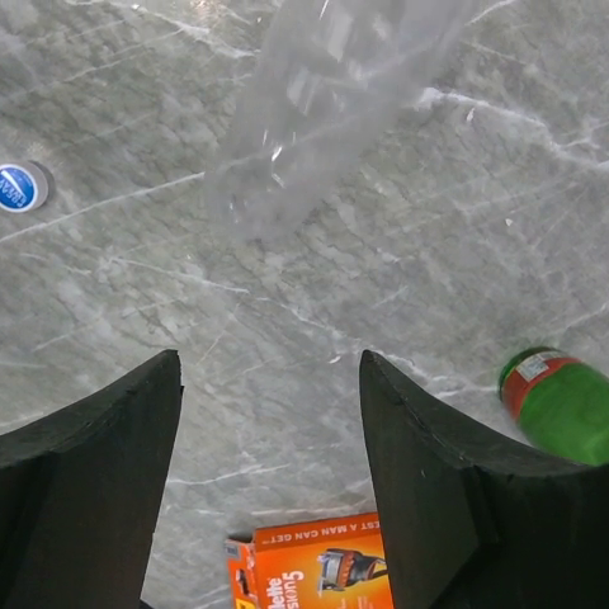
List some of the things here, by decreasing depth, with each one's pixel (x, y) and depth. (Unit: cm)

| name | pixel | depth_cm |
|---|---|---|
| orange razor box | [330, 563] | 41.2 |
| clear plastic bottle | [330, 78] | 29.9 |

